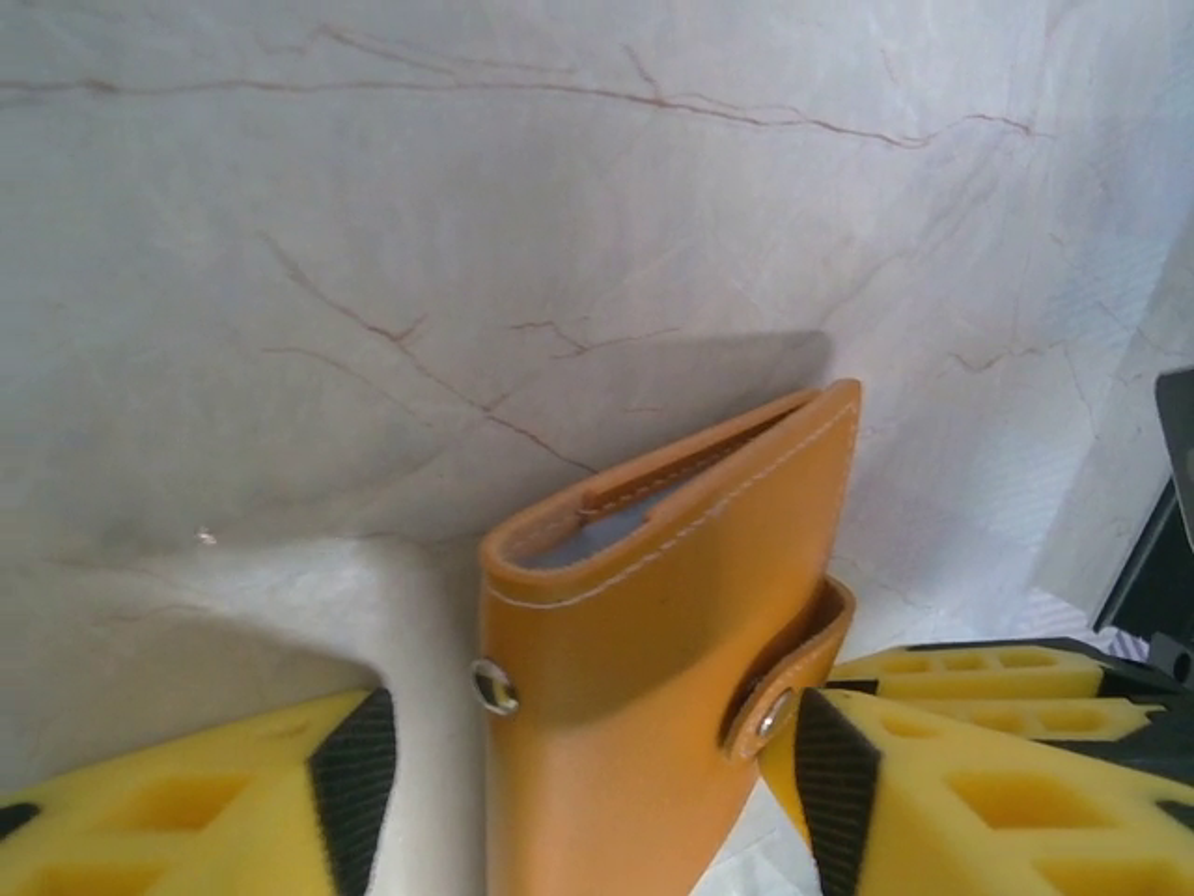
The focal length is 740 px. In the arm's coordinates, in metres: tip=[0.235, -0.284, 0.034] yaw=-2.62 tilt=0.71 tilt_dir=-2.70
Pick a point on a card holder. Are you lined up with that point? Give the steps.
Card holder: pixel (653, 672)
Where the gripper would land, going straight down: (592, 727)
Error right in the picture ~ 0.009 m
Error up in the picture ~ 0.005 m
Picture right, in the arm's axes = (cos(yaw), sin(yaw)) = (cos(-2.62), sin(-2.62)) = (-0.867, -0.498)
Picture up, in the arm's axes = (-sin(yaw), cos(yaw)) = (0.498, -0.867)
Move = error right * picture right + error up * picture up = 0.009 * (-0.867, -0.498) + 0.005 * (0.498, -0.867) = (-0.005, -0.009) m
New position = tip + move = (0.235, -0.284) + (-0.005, -0.009) = (0.230, -0.293) m
Distance to move = sqrt((-0.005)**2 + (-0.009)**2) = 0.010 m
Lined up (within 0.02 m)? 0.010 < 0.02, so yes
